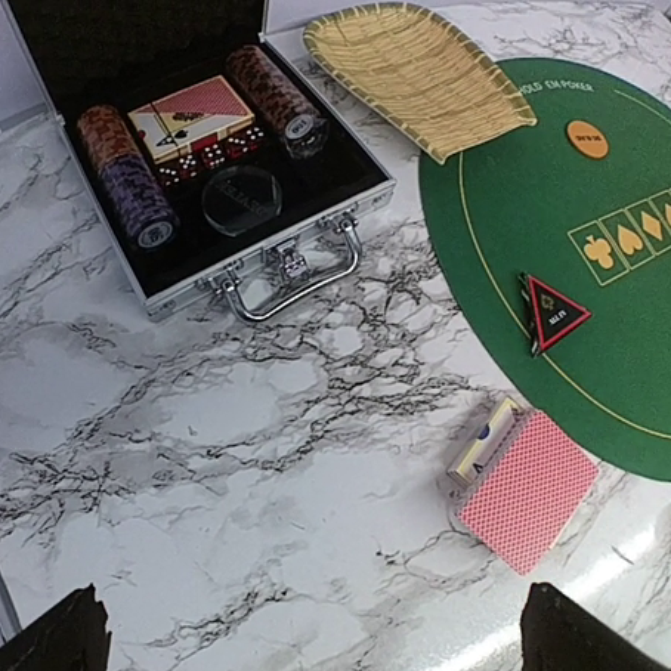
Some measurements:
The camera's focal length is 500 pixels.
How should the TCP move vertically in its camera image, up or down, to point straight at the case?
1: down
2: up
2
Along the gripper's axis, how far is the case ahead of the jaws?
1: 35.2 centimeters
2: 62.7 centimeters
1
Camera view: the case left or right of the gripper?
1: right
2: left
2
